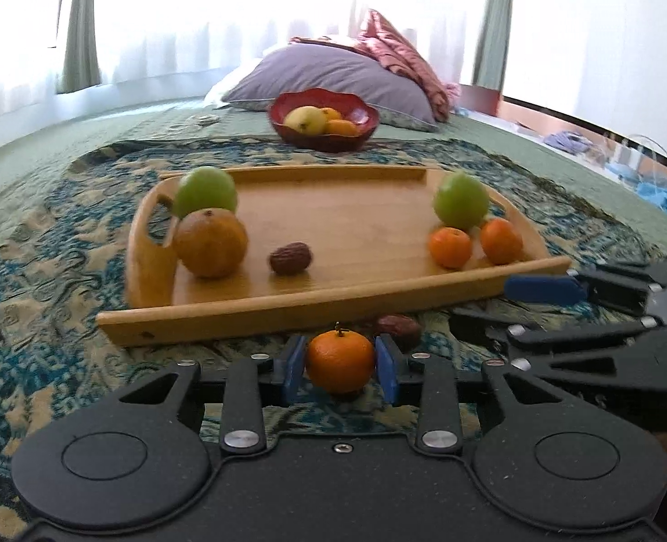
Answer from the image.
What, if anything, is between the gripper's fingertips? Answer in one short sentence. A small orange citrus fruit is between the gripper's fingertips.
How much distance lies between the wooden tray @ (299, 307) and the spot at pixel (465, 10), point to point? That's roughly 79.6 inches.
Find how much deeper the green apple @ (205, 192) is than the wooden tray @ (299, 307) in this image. About 2.3 inches further away.
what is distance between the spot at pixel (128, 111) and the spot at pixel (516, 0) Approximately 79.3 inches.
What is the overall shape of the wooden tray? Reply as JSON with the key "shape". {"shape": "rectangular"}
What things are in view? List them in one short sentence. A tray with various fruits, a red bowl of fruit, a pillow, a patterned cloth, curtains and a robot gripper are in view.
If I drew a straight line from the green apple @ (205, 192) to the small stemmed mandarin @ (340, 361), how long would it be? I'd say 7.4 inches.
